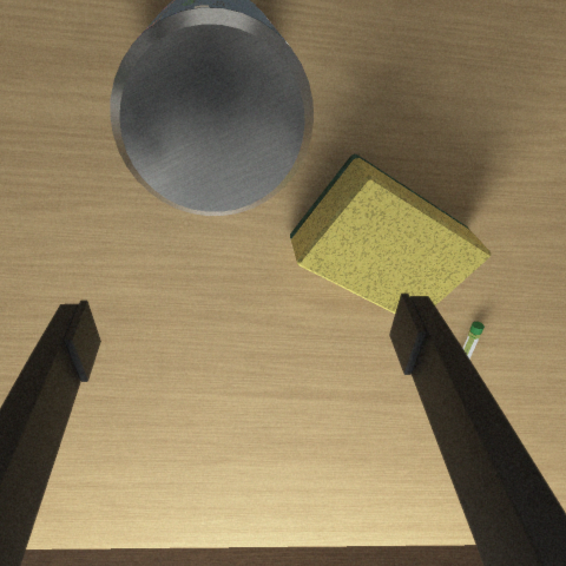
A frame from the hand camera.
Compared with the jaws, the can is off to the left.
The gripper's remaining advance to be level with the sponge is 5.6 inches.
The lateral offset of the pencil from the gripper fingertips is 7.9 inches right.
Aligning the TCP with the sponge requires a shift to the right.
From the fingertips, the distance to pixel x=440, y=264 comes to 8.6 inches.
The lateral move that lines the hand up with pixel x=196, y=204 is 0.7 inches left.
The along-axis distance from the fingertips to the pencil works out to 6.7 inches.
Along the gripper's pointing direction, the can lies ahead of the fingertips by 2.7 inches.
